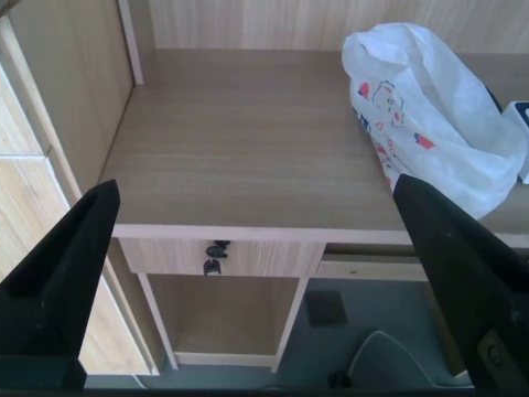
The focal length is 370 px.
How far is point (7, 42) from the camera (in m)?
0.30
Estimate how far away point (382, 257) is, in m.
0.52
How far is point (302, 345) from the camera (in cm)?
101.5
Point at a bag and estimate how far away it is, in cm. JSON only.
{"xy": [445, 139], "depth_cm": 40.4}
